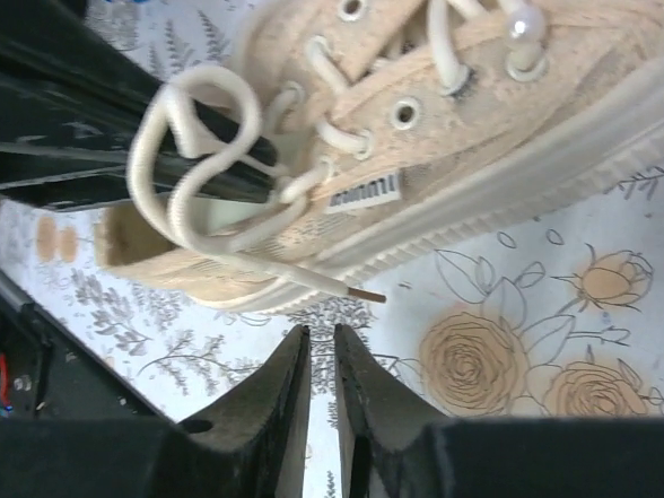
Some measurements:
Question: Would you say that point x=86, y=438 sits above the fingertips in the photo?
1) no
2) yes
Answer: 1

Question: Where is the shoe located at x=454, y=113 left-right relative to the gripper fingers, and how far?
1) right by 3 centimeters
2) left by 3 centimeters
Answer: 1

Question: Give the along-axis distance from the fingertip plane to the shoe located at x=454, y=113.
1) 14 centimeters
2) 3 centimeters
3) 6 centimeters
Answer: 2

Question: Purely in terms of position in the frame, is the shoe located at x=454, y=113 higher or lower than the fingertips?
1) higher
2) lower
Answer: 1

